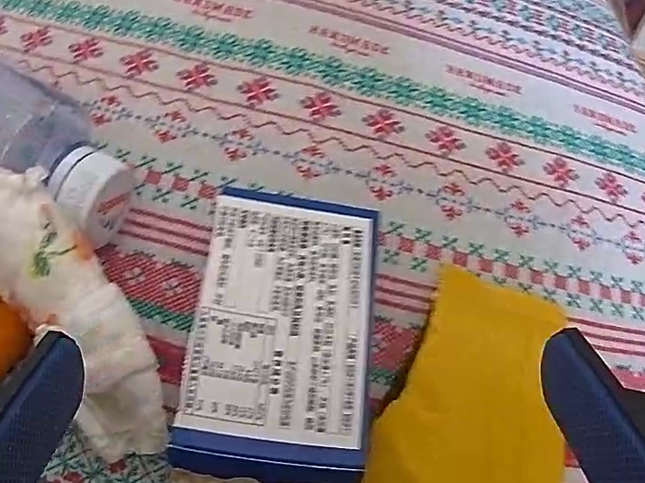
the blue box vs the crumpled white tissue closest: the crumpled white tissue
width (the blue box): 5.4 cm
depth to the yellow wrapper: 15.1 cm
